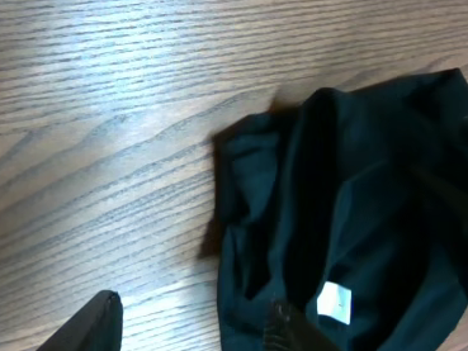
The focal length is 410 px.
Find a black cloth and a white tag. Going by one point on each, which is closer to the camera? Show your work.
Black cloth: pixel (327, 217), depth ≈ 23.3 cm
White tag: pixel (336, 297), depth ≈ 25.8 cm
Comparison: 23.3 < 25.8
Closer to the camera: black cloth
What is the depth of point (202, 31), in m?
0.25
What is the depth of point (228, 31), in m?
0.26
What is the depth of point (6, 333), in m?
0.25
